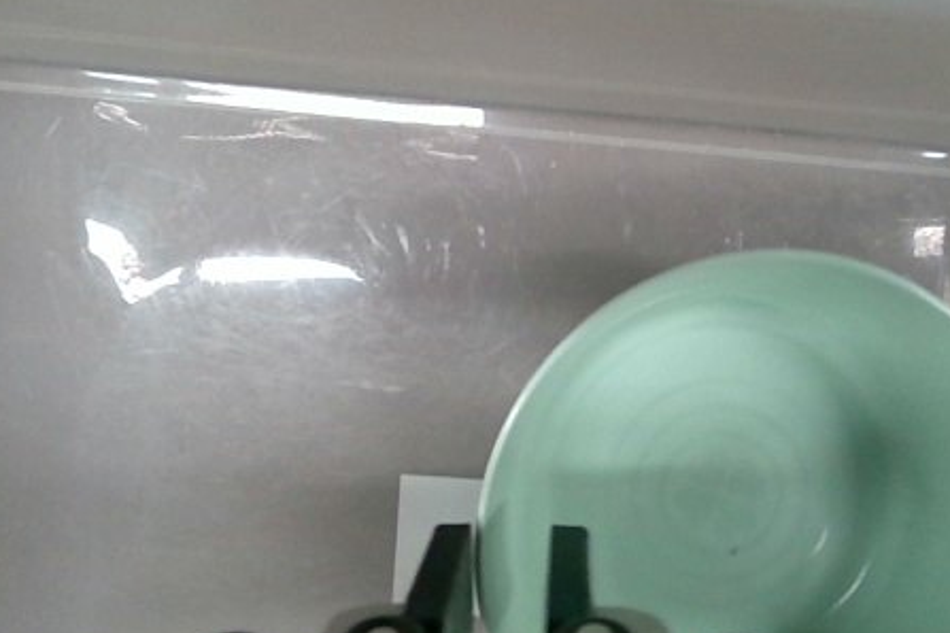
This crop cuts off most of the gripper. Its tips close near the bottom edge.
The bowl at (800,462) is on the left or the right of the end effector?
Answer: right
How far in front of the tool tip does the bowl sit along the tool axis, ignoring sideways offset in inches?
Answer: 1.9 inches
